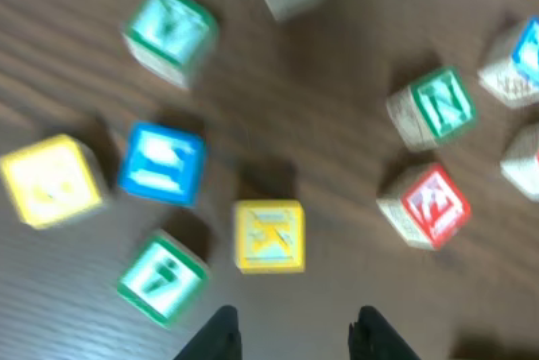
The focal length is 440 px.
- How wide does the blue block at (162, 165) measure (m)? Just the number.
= 0.033
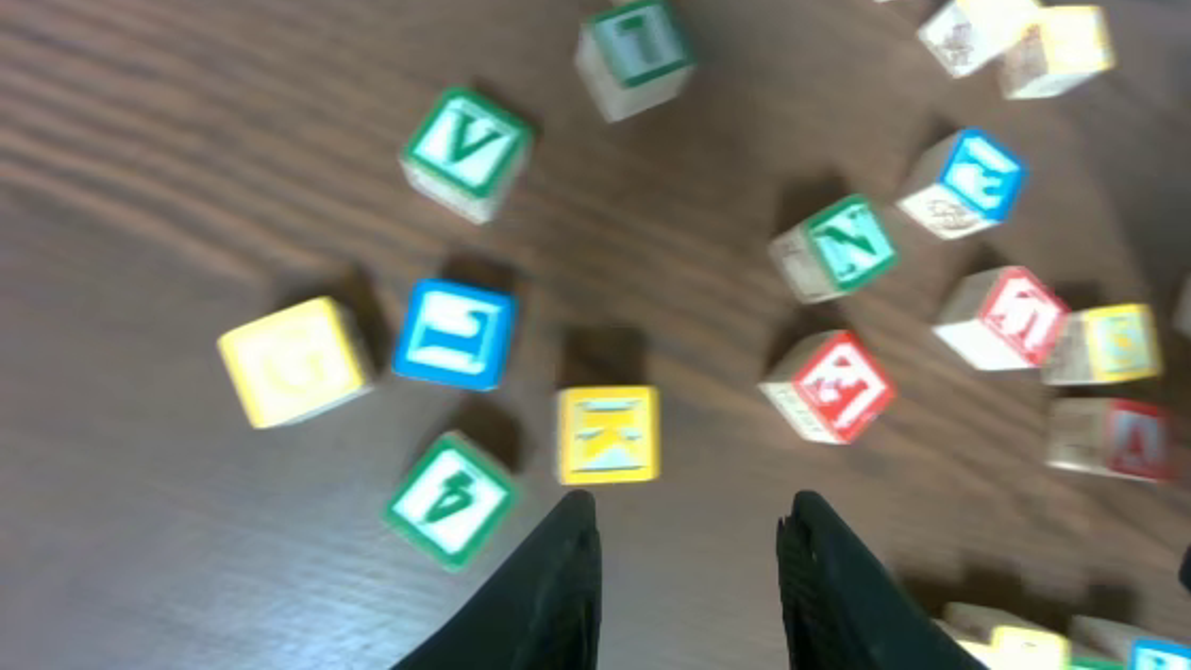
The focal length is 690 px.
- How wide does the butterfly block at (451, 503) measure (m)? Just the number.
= 0.030
